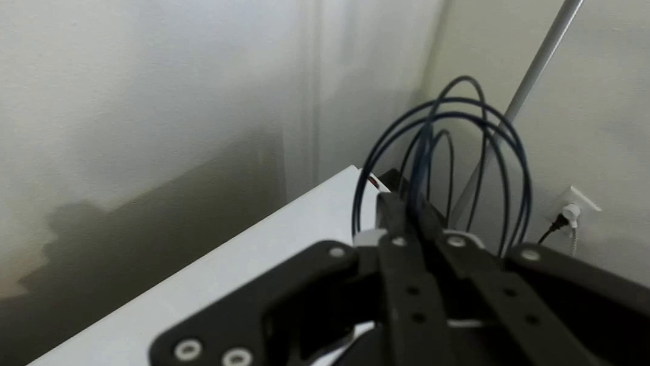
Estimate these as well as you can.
the plugged outlet seen at (570,211) depth estimate:
89.7 cm
the surface at (32,91) to the plugged outlet seen at (570,211) dist:
93.0 cm
range the surface at (315,356) to the surface at (170,38):
55.8 cm
foreground pick, the surface at (32,91) vs the surface at (315,356):
the surface at (315,356)
depth of the surface at (619,33):
66.9 cm
shallower of the surface at (267,355) and the surface at (200,272):
the surface at (267,355)
